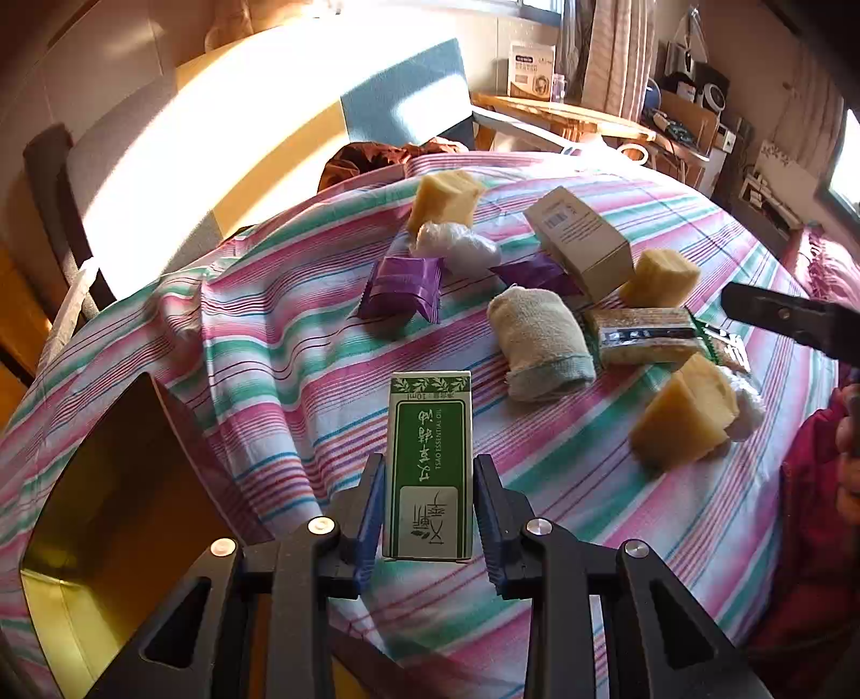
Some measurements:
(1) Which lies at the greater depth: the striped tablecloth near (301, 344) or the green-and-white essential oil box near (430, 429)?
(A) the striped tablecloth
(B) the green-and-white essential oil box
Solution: (A)
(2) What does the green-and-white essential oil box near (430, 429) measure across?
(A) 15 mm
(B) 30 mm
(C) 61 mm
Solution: (B)
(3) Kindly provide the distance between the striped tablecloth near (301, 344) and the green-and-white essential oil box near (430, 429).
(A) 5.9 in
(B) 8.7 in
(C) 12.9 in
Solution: (A)
